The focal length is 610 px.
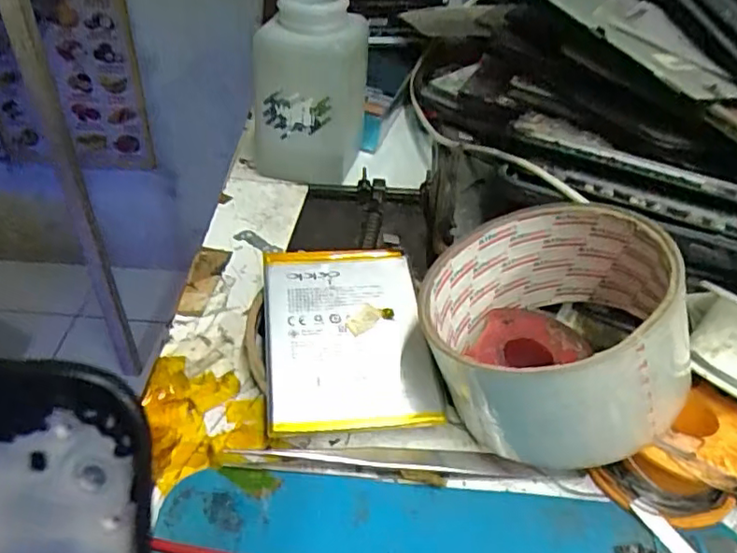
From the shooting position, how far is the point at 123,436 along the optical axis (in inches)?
2.68

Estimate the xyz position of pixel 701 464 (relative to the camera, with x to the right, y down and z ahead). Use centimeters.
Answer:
(10.5, 6.0, 19.7)

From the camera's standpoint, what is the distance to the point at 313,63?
33.2 cm

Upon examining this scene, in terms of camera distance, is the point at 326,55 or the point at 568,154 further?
the point at 326,55

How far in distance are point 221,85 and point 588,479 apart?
0.895m

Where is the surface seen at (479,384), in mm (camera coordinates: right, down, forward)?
(35, 34, 192)

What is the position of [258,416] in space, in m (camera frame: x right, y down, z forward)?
(-0.042, 0.053, 0.229)

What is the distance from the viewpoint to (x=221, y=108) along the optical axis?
1042 millimetres

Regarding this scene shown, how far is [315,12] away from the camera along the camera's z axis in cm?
30.4

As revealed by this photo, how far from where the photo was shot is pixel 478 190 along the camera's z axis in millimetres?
334

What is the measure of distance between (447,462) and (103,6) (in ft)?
4.573

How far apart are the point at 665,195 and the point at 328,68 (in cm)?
17.8

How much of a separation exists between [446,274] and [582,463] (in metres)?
0.080

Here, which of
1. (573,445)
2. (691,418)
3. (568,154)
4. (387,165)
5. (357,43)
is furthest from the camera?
(387,165)

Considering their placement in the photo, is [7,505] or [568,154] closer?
[7,505]

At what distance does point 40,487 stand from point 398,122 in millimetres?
370

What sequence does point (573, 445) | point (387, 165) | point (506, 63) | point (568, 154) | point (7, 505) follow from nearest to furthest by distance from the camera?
point (7, 505), point (573, 445), point (568, 154), point (506, 63), point (387, 165)

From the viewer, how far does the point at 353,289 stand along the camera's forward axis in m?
0.255

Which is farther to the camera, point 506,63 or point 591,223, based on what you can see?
point 506,63

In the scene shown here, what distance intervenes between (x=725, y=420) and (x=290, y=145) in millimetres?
246

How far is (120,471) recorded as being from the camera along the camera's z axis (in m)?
0.069

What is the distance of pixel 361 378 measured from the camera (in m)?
0.228

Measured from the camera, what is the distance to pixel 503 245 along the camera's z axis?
0.794ft
